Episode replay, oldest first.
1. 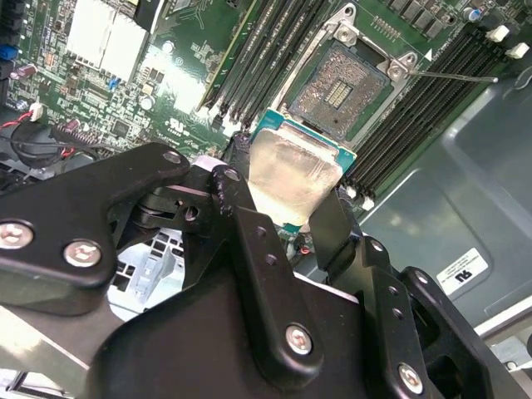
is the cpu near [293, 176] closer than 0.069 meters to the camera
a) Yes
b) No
b)
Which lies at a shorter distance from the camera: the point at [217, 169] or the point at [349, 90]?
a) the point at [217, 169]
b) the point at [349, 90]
a)
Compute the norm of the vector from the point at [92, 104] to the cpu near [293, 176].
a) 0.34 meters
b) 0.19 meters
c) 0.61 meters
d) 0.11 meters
b)
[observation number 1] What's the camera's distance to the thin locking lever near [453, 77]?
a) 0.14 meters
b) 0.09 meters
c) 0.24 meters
c)
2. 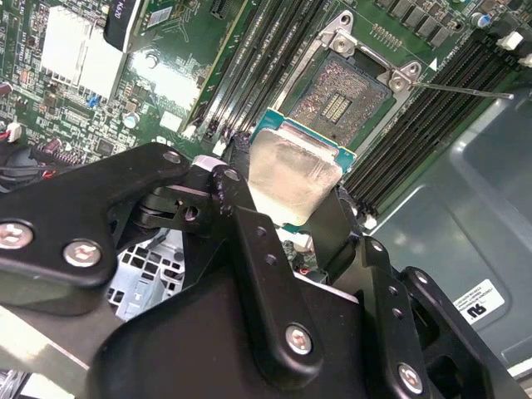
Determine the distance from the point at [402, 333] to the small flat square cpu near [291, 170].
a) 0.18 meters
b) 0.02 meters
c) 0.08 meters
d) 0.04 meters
c)
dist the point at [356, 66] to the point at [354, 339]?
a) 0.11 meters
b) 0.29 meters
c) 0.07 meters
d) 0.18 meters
d)
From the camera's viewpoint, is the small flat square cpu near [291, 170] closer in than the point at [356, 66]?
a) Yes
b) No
a)
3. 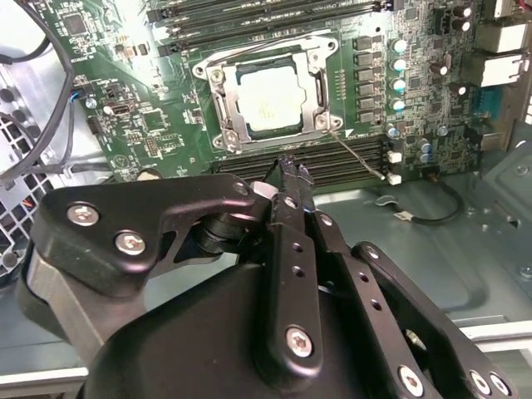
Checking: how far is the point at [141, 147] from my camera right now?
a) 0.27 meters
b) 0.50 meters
a)
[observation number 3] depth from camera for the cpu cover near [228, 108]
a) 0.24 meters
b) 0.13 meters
a)
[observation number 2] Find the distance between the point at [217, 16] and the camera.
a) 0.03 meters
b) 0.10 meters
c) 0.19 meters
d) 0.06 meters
c)
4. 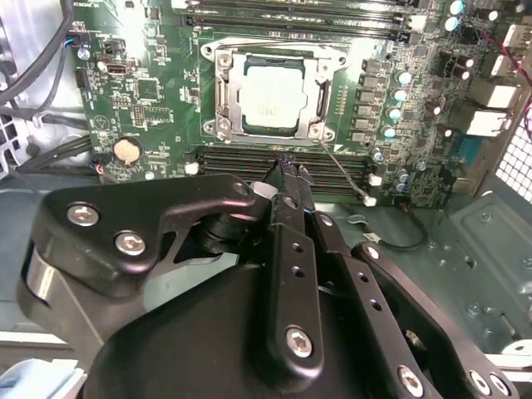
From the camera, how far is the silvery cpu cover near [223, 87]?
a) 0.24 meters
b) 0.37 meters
a)
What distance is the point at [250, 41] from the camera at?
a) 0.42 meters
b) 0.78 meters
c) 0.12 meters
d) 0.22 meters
d)
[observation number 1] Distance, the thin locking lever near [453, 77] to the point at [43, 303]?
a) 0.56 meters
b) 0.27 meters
b)
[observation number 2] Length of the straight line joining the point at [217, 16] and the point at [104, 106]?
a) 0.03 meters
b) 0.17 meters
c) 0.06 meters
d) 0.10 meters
d)
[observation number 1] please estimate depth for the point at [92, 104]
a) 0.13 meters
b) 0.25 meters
b)
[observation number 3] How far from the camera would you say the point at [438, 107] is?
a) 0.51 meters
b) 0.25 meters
b)
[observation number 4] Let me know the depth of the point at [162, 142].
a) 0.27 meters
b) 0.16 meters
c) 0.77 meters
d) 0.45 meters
a)
